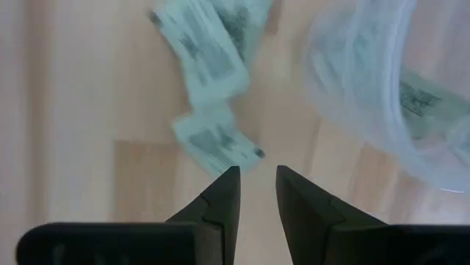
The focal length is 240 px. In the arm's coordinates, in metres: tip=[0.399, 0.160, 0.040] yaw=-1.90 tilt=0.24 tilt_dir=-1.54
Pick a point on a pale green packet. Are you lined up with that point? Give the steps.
Pale green packet: pixel (216, 143)
Going straight down, the gripper lands at: (235, 141)
Gap right in the picture ~ -0.014 m
Gap up in the picture ~ 0.001 m
Picture right, in the arm's axes = (cos(yaw), sin(yaw)) = (cos(-1.90), sin(-1.90)) = (-0.323, -0.946)
Picture up, in the arm's axes = (-sin(yaw), cos(yaw)) = (0.946, -0.323)
Move = gap right * picture right + gap up * picture up = -0.014 * (-0.323, -0.946) + 0.001 * (0.946, -0.323) = (0.005, 0.013) m
Target = tip + move = (0.399, 0.160) + (0.005, 0.013) = (0.404, 0.173) m
Distance to move = sqrt(0.005**2 + 0.013**2) = 0.014 m
Lined up (within 0.02 m)? 0.014 < 0.02, so yes
